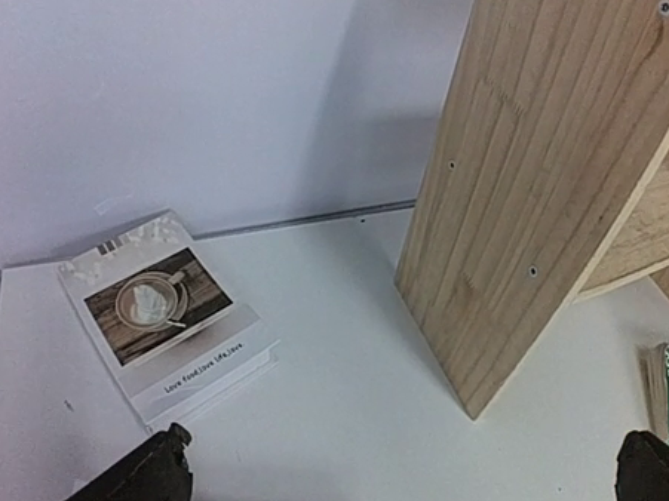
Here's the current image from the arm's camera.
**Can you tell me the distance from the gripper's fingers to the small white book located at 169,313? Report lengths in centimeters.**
44.1 centimeters

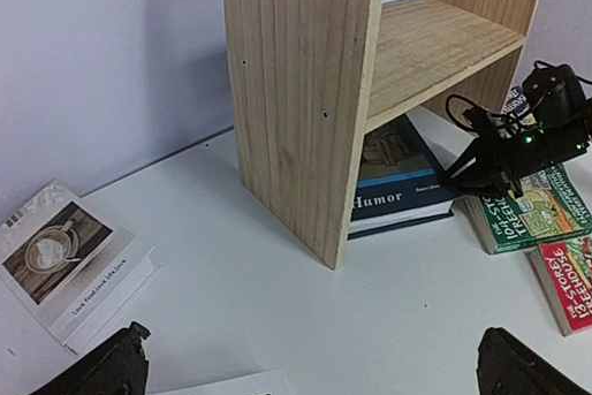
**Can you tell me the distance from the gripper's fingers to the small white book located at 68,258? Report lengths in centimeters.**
42.6 centimeters

